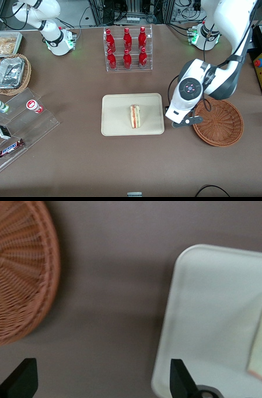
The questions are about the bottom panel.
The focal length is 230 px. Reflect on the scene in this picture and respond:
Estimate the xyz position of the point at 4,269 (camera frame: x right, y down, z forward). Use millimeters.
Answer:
(-204, -49, 354)

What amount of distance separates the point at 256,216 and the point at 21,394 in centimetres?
34.0

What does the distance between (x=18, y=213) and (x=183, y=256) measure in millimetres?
253

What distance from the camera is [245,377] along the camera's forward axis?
1.252ft

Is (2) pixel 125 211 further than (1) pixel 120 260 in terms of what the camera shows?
No

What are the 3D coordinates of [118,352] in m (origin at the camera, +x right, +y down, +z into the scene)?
(-0.021, 0.090, 0.393)

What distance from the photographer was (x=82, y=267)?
0.353 metres

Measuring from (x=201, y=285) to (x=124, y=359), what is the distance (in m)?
0.179

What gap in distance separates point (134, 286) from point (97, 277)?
0.060 metres

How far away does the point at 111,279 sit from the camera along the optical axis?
354mm

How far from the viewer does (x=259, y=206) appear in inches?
12.02

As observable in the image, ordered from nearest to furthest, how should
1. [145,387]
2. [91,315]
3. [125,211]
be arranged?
[125,211] → [91,315] → [145,387]

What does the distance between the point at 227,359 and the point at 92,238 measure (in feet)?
0.948

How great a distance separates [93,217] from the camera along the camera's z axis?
1.077ft

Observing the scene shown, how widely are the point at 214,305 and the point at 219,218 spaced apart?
12.7cm

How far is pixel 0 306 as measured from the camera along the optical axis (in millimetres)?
376

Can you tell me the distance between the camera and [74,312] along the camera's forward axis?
0.378 metres

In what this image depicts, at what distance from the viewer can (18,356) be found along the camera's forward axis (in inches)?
16.39

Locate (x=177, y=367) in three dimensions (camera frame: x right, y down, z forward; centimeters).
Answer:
(2.7, 3.9, 13.4)

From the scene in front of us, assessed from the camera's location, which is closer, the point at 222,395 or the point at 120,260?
the point at 120,260

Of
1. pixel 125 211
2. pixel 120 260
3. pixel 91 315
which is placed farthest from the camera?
pixel 91 315

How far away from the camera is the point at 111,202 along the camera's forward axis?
1.050 ft
